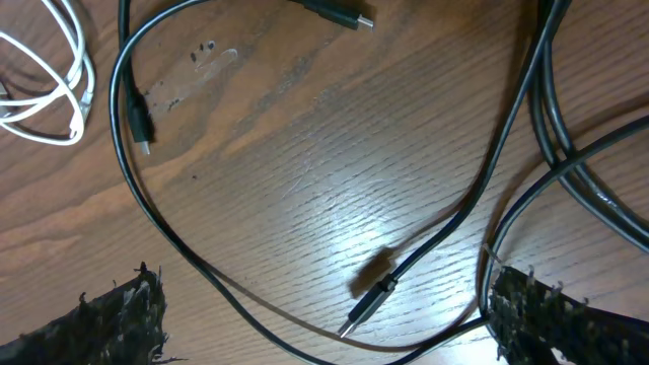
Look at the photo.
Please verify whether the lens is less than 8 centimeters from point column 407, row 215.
no
